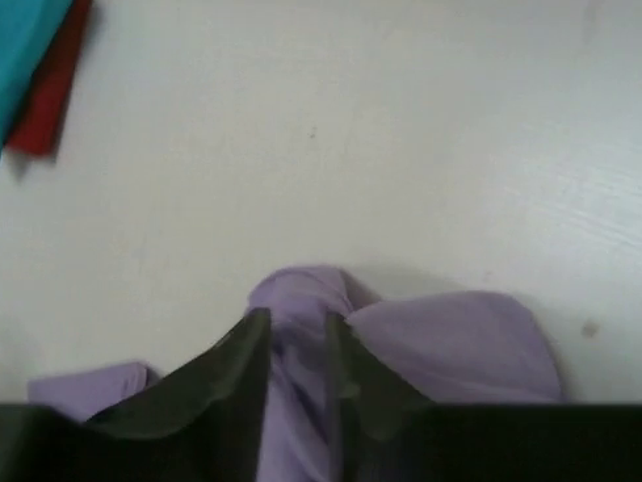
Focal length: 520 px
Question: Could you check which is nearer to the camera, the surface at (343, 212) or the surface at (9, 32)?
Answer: surface at (343, 212)

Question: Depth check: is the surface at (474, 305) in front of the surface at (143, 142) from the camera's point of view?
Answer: Yes.

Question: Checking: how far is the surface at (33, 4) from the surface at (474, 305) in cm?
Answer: 52.0

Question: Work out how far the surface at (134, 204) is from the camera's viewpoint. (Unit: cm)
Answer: 46.2

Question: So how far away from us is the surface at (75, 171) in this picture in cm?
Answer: 52.6

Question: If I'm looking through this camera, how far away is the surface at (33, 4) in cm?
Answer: 51.7

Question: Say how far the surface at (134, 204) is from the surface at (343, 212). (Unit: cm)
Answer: 22.3

